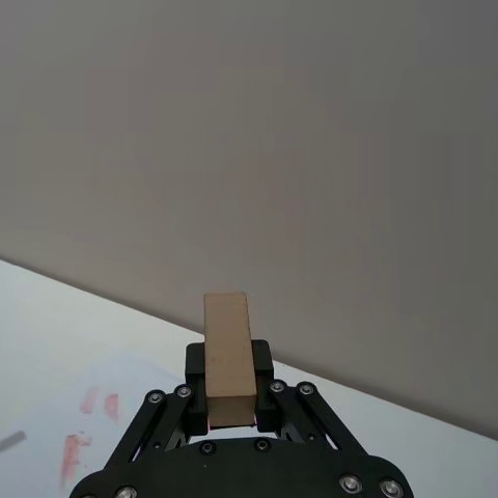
Is the breadth of the stamp smaller than 0.73 centimetres? Write 1 for yes and 0 for no.
Answer:
0
Work out how long the stamp is. (Unit: centimeters)
Answer:
5.2 centimetres.
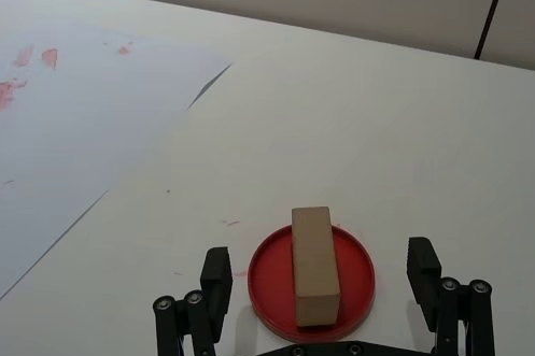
Work out how long the small tan wooden block stamp is. (Unit: centimeters)
Answer:
5.6 centimetres.
